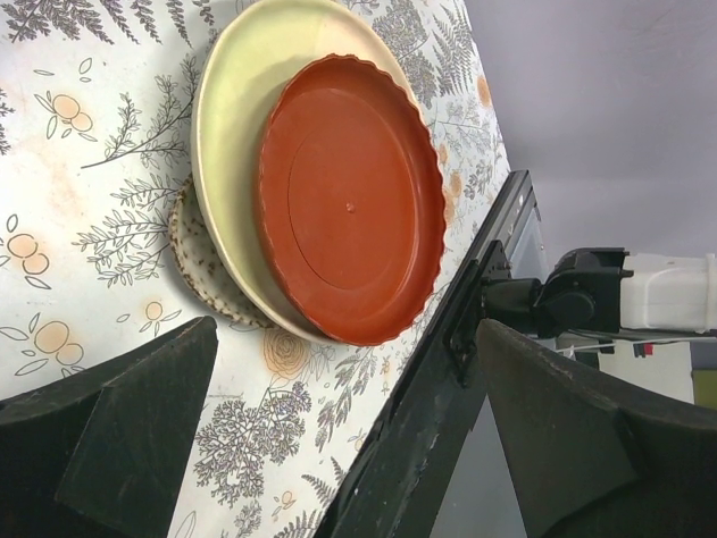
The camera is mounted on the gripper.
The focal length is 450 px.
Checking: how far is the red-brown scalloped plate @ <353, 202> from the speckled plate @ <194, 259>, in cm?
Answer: 11 cm
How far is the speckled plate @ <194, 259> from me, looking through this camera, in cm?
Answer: 22 cm
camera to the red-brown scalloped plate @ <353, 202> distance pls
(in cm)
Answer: 29 cm
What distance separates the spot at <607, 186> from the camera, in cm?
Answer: 66 cm
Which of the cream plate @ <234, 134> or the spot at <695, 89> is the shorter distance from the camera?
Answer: the cream plate @ <234, 134>
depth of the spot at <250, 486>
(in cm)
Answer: 24 cm
